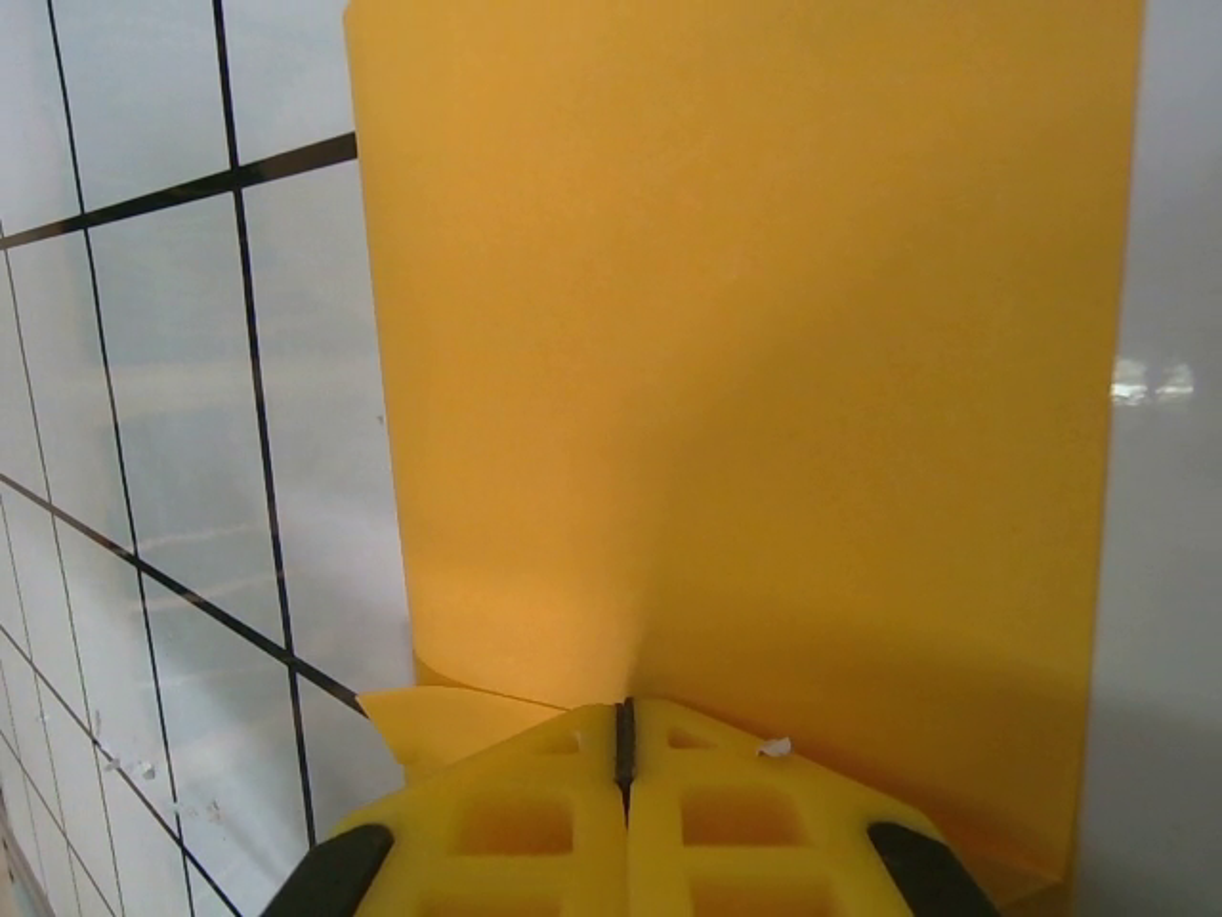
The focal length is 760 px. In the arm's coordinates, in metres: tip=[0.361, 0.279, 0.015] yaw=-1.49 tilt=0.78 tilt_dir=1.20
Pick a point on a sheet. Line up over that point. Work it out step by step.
Sheet: pixel (764, 346)
Spot straight below the gripper: (642, 736)
Error right in the image ≈ 0.018 m
Error up in the image ≈ 0.049 m
Image right, in the arm's axes = (cos(yaw), sin(yaw)) = (cos(-1.49), sin(-1.49)) = (0.081, -0.997)
Image up, in the arm's axes = (-sin(yaw), cos(yaw)) = (0.997, 0.081)
Move = error right * image right + error up * image up = 0.018 * (0.081, -0.997) + 0.049 * (0.997, 0.081) = (0.050, -0.014) m
Goal = tip + move = (0.361, 0.279) + (0.050, -0.014) = (0.411, 0.265) m
Distance to move = sqrt(0.050^2 + (-0.014)^2) = 0.052 m
Already lined up (within 0.02 m)? 0.052 >= 0.02, so no
